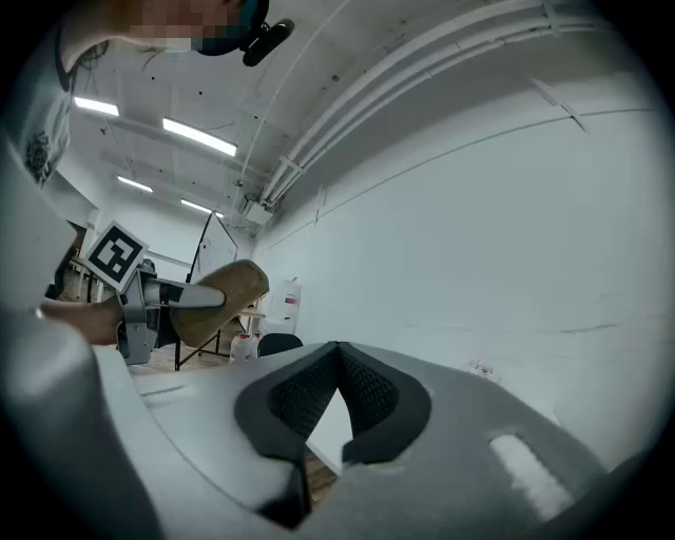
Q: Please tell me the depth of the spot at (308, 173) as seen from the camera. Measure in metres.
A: The spot at (308, 173) sits about 2.757 m away.
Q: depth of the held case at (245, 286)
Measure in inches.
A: I'd estimate 8.7 in.
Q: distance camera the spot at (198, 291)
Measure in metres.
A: Depth: 0.163 m.
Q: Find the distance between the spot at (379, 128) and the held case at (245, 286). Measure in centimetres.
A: Straight line: 215.7 cm.
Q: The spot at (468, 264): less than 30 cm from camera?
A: no
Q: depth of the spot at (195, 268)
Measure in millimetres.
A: Roughly 1010 mm.
